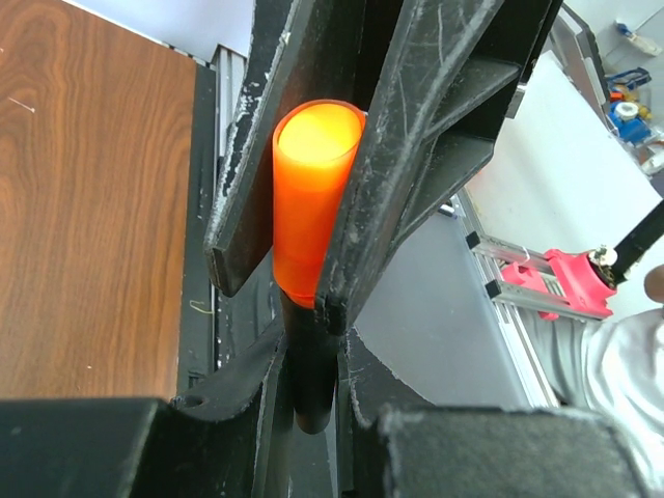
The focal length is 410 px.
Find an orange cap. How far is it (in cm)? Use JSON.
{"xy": [316, 139], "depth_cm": 6.5}
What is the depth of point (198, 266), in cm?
44.1
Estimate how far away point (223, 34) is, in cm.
67.7
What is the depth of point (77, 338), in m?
0.334
